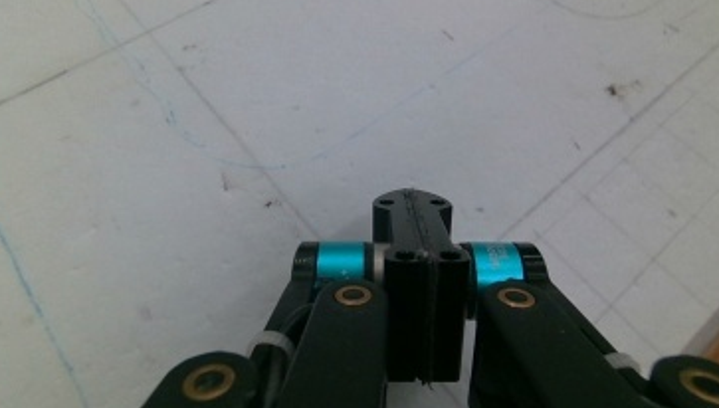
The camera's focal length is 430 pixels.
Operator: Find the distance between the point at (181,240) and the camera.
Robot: ~11.3 cm
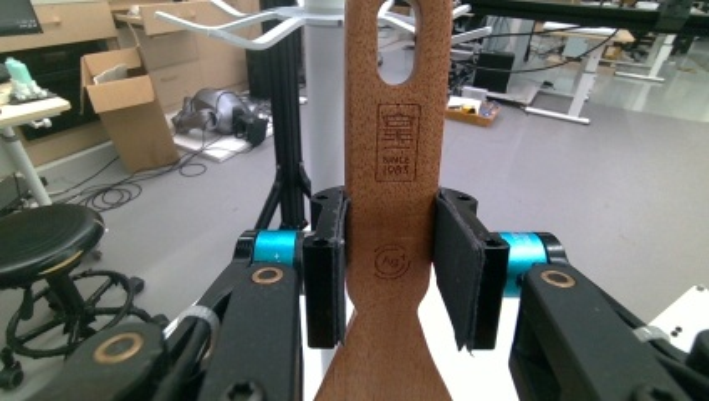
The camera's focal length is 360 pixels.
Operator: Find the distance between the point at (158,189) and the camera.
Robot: ~191.2 cm
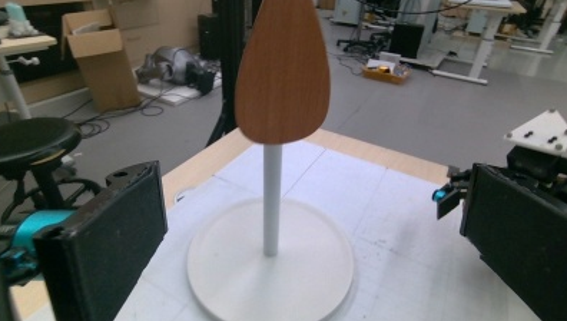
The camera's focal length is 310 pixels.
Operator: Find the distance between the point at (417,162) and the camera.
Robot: ~62.8 cm
